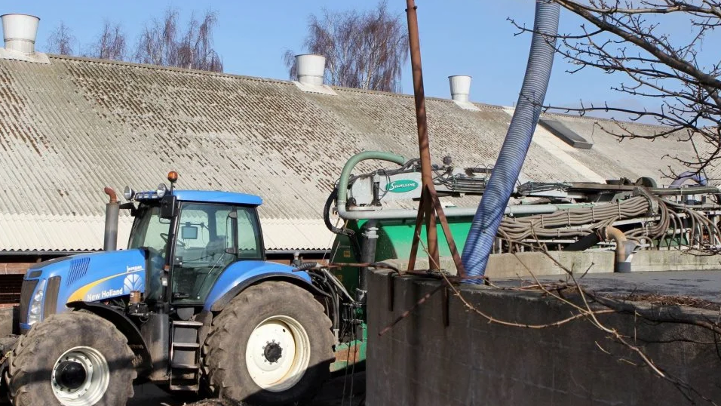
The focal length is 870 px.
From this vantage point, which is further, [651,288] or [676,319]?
[651,288]

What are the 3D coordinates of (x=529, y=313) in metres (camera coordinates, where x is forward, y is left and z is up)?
(4.79, -0.92, -0.60)

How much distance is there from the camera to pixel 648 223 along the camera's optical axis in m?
13.0

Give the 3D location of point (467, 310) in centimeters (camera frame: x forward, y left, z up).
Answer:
(541, -66, -66)

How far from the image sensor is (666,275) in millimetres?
11275

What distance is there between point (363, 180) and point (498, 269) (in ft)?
8.37

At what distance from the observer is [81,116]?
21.0 meters

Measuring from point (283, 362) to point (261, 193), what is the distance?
985cm

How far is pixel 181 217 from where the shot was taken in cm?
986

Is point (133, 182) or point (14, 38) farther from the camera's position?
point (14, 38)

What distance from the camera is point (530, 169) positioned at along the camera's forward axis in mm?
25369

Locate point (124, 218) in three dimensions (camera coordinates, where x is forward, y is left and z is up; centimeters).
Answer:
(1740, 473, -31)

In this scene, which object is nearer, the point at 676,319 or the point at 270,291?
the point at 676,319

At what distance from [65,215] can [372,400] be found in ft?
36.6

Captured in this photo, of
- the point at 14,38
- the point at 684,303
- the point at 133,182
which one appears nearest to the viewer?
the point at 684,303

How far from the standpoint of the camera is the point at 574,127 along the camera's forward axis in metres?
32.0

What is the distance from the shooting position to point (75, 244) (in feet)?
51.7

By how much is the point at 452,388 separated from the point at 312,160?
55.3 ft

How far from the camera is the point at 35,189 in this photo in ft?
56.5

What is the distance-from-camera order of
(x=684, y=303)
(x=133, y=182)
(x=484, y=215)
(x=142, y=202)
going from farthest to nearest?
(x=133, y=182), (x=142, y=202), (x=484, y=215), (x=684, y=303)

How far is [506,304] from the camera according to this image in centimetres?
500

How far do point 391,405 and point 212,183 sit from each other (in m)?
13.3

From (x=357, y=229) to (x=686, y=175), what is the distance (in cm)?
816
